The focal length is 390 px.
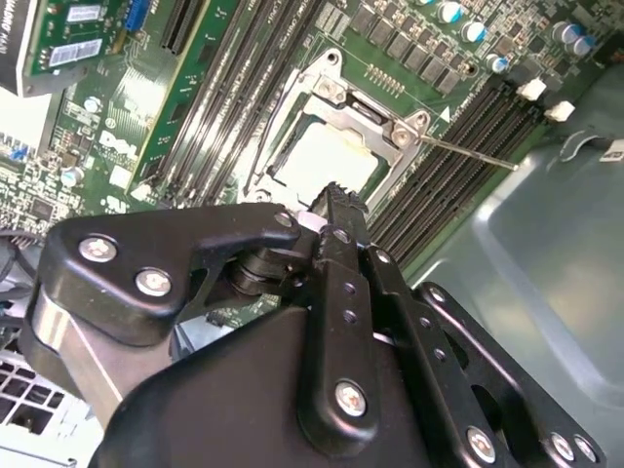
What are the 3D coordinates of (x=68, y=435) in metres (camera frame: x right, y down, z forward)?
(-0.145, 0.122, 0.230)

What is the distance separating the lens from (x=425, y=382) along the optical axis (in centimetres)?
7.5

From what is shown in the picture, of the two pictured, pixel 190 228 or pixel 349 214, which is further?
pixel 349 214

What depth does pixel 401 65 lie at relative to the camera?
18.8cm

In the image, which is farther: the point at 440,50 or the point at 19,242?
the point at 19,242

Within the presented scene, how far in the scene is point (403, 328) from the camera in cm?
9.0

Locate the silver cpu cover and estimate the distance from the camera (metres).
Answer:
(384, 113), 0.196 metres

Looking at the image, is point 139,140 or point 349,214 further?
point 139,140

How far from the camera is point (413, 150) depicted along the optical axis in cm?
20.9

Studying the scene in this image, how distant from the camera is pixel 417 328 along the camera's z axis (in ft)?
0.29

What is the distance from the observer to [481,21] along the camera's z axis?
178 millimetres

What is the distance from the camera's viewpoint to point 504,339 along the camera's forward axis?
17.5 cm

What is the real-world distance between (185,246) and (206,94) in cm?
13.4

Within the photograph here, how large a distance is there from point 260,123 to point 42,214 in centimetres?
14.6

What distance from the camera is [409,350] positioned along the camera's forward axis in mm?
84

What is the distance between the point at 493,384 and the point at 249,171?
0.16 metres

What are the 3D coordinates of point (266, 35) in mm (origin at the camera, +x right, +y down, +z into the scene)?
(-20, -92, 179)

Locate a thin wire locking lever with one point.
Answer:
(471,153)

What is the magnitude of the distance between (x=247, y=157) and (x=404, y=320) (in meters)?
0.15
